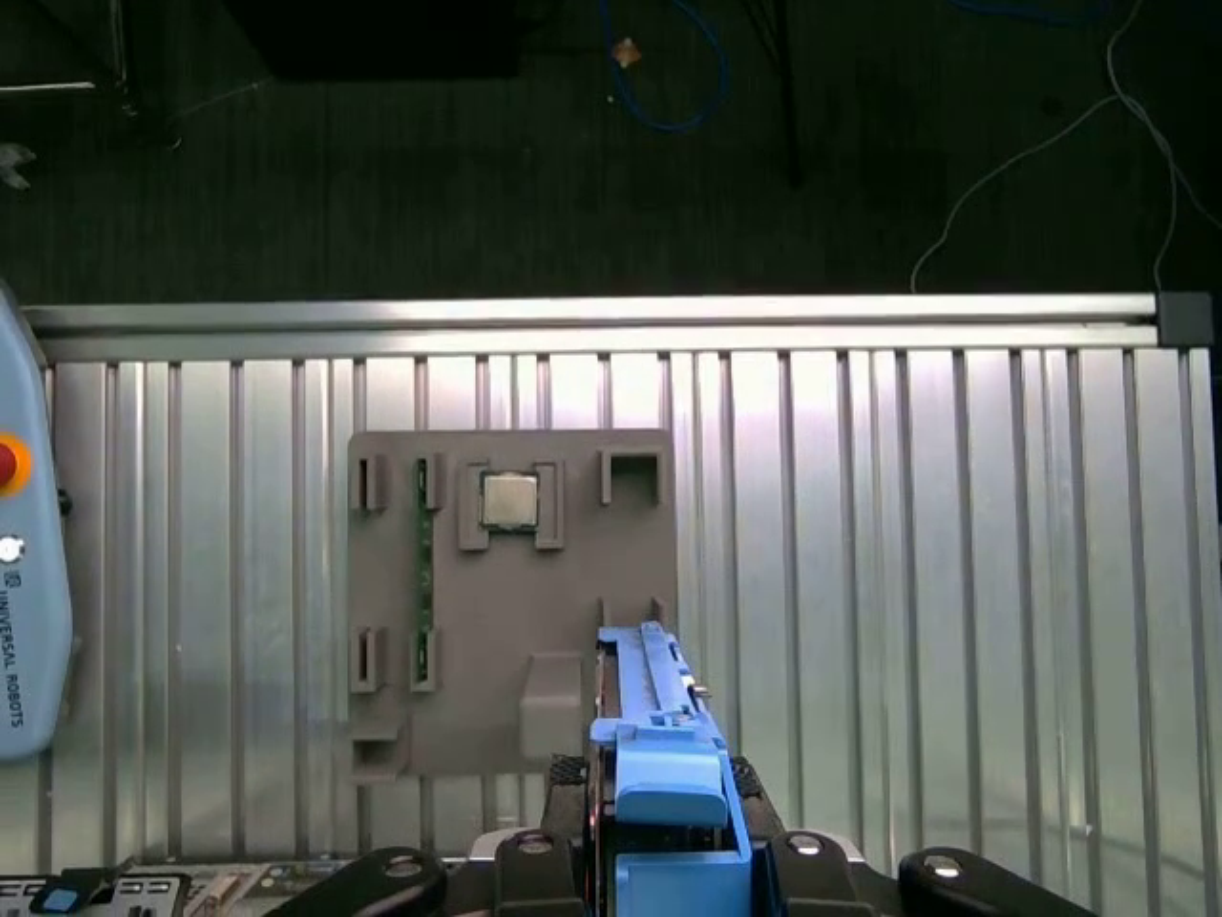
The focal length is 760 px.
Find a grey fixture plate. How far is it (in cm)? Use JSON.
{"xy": [575, 575], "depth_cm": 48.0}
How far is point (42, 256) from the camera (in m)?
1.266
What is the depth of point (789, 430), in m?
0.499
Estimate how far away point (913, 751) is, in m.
0.493
